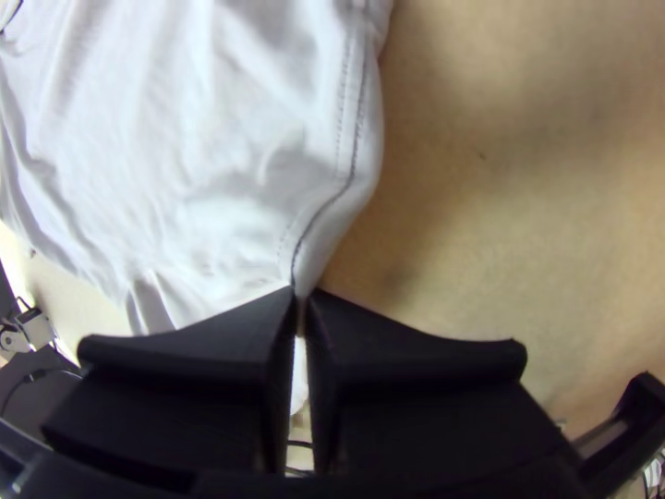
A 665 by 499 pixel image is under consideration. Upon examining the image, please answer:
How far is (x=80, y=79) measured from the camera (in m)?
0.154

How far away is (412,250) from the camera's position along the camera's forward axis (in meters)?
0.147

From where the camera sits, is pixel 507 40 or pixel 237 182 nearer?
pixel 507 40

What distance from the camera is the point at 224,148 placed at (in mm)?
143

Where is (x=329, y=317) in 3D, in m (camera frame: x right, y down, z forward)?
(-0.001, 0.016, 0.073)

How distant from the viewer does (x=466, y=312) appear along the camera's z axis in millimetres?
151

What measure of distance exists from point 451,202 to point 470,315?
6.1cm

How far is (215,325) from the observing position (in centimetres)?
6.2

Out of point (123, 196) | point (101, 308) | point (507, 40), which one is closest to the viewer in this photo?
point (507, 40)

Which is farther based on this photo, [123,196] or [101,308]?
[101,308]

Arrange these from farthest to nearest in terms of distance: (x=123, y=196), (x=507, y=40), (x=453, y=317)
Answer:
(x=123, y=196)
(x=453, y=317)
(x=507, y=40)

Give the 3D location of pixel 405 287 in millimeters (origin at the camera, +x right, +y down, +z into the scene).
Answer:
(36, 19, 155)

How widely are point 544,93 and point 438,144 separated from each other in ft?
0.182

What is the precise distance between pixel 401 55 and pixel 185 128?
11.4 centimetres

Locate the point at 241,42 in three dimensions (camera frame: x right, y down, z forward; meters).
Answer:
(-0.040, -0.093, 0.116)

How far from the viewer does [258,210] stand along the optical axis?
0.482ft

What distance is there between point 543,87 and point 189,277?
0.217 m

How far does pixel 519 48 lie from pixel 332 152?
0.314ft

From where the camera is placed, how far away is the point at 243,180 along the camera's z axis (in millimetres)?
145

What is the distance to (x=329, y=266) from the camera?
0.535 ft

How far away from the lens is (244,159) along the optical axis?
0.463 ft

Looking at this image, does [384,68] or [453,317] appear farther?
[453,317]

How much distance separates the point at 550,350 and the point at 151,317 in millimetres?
264
